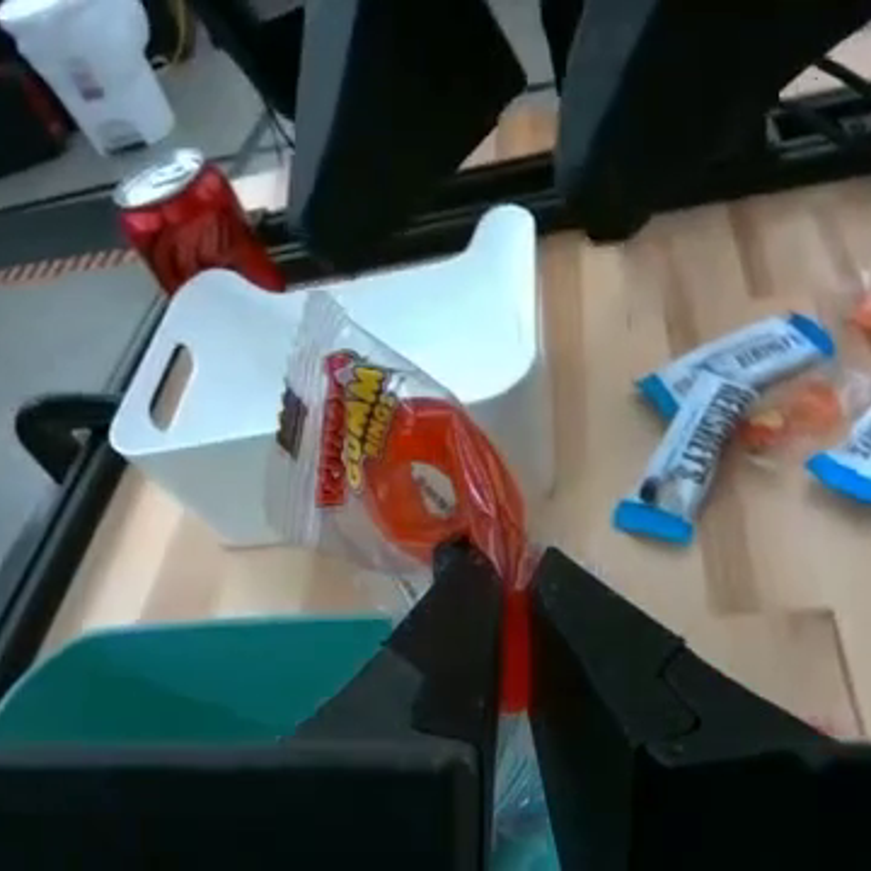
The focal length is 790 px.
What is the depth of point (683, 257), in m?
0.45
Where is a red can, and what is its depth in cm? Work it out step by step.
Location: (192, 233)
Opposite edges: (148, 265), (243, 211)
Size in pixels = √((243 − 148)² + (265 − 211)²) = 109 px
Real size ≈ 6.0 cm
Distance from the camera = focal length × real size ÷ size in pixels = 790 × 6.0 ÷ 109 = 43.5 cm
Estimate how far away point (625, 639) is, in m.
0.08
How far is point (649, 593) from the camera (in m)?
0.31
